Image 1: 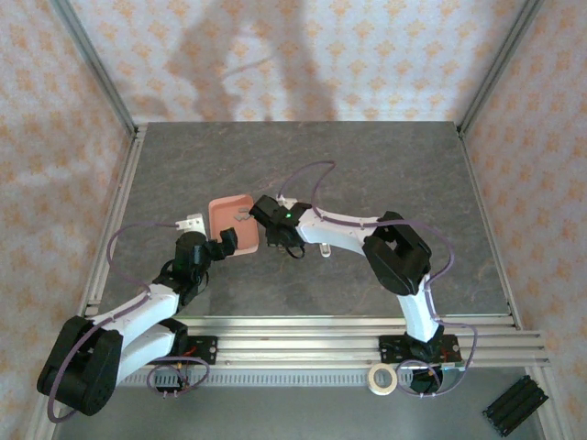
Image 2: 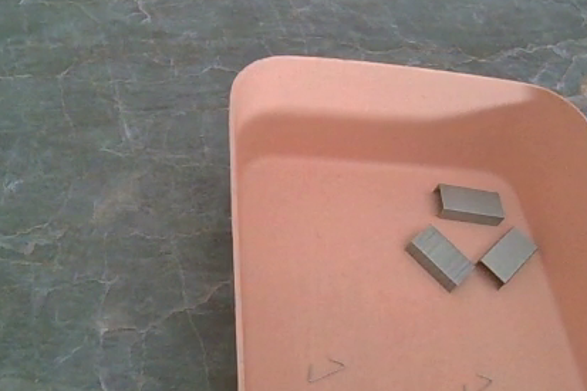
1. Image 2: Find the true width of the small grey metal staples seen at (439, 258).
1.4 cm.
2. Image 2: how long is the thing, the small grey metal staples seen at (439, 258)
2.3 cm.
